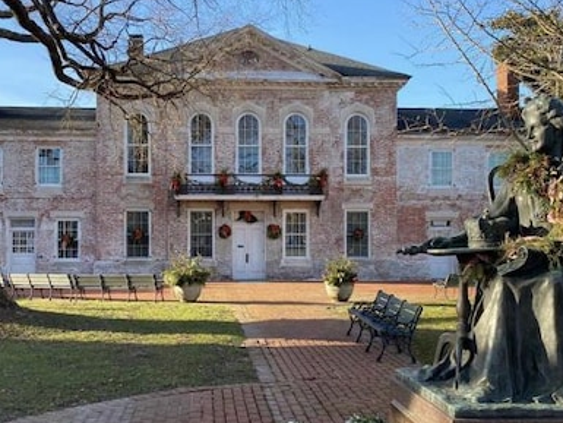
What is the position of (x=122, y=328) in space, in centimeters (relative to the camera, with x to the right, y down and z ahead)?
(-314, 231, 1318)

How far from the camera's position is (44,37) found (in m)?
16.1

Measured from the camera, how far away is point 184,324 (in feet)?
46.2

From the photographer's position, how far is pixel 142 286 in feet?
67.2

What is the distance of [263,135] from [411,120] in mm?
6655

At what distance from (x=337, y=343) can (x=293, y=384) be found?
371 centimetres

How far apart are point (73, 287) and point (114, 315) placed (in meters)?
6.20

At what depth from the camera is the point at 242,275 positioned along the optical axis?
29.7 metres

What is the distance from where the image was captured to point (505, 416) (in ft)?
11.1

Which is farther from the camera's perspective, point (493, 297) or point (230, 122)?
point (230, 122)

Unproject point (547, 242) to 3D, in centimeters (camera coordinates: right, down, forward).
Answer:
(139, 16, 361)

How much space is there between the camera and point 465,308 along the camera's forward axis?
3.90 meters

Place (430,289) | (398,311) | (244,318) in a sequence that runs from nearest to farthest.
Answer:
(398,311) → (244,318) → (430,289)

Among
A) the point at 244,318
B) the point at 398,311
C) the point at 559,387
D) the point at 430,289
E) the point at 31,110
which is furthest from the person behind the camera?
the point at 31,110

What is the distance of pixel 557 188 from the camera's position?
383 cm

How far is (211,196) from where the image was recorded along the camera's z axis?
2913 cm

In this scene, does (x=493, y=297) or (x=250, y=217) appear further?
(x=250, y=217)

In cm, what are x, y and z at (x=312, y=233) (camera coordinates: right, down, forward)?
(136, 98, 3041)

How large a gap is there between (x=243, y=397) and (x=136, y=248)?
2323 cm

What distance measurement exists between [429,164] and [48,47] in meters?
20.1

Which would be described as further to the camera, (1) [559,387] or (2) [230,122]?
(2) [230,122]

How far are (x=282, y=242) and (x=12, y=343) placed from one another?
1969 centimetres

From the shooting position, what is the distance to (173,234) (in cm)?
2977
